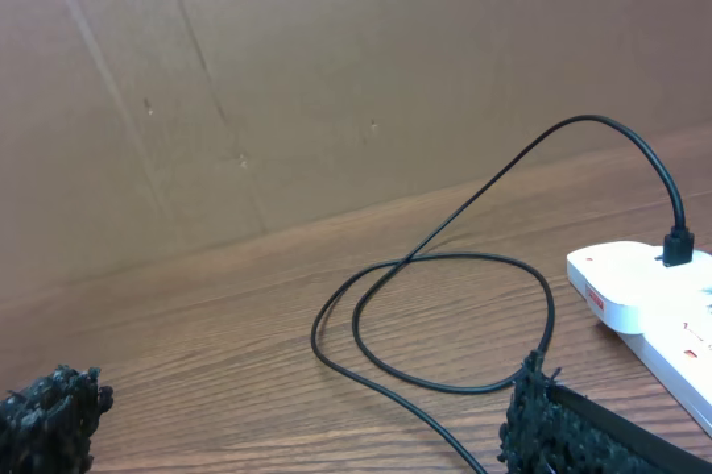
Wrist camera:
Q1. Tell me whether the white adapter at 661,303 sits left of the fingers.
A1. No.

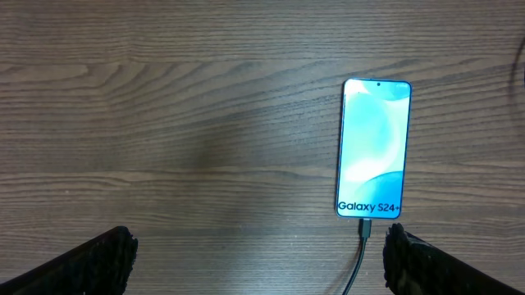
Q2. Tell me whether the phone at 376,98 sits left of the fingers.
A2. No.

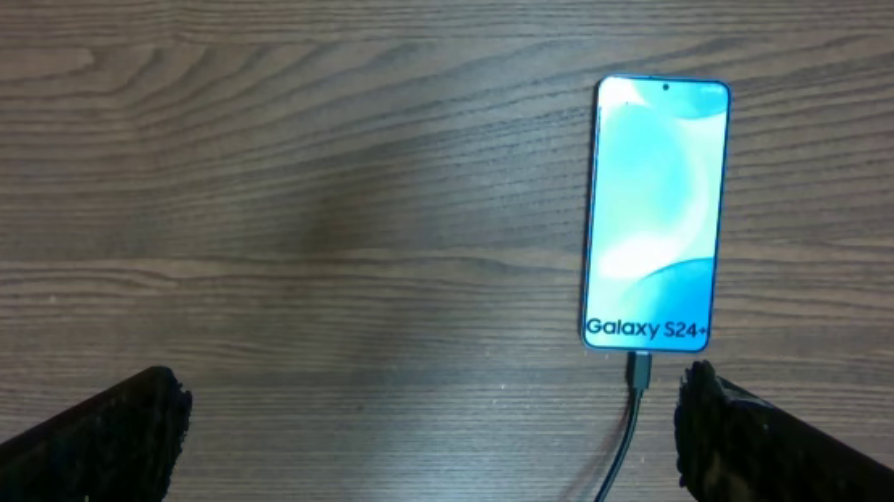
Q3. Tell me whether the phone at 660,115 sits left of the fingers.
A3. No.

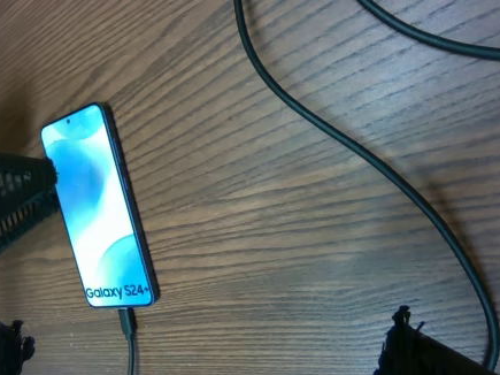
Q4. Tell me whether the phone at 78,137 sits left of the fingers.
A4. Yes.

